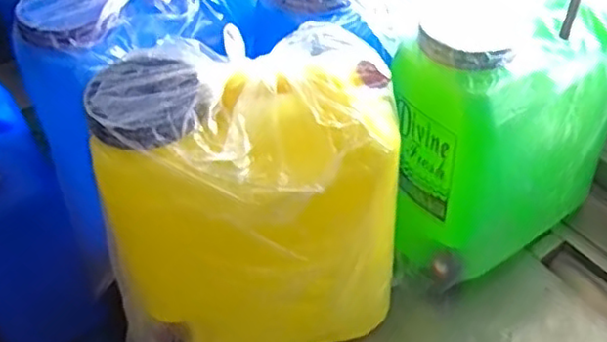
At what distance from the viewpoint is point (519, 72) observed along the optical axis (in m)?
0.784

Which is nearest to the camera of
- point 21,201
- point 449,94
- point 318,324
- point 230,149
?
point 230,149

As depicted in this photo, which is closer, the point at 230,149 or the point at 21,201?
the point at 230,149

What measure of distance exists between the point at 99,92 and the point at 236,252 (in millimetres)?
233

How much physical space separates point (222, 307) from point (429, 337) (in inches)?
12.36

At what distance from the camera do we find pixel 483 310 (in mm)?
992

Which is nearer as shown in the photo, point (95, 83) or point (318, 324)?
point (95, 83)

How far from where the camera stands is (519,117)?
796 millimetres

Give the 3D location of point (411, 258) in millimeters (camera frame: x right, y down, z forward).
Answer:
(167, 134, 1029)

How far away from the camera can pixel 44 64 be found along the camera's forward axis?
88.1 cm

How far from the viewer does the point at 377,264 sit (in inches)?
33.08

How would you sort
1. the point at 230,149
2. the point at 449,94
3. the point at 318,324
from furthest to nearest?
the point at 318,324, the point at 449,94, the point at 230,149

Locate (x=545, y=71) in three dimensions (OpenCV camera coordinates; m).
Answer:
(0.288, -0.118, 0.779)

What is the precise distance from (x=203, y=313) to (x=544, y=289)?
51.6 cm

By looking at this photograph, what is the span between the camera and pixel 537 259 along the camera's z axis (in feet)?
3.472

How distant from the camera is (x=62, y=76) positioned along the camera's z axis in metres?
0.890

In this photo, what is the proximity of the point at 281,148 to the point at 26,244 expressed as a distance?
579 mm

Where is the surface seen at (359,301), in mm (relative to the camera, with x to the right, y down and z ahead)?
(73, 171, 885)

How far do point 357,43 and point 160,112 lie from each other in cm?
22.8

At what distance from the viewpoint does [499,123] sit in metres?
0.771

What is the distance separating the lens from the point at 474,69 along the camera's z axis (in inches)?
29.47

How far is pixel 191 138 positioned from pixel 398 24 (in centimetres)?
36.3

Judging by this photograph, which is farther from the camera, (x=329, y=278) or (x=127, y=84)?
(x=329, y=278)
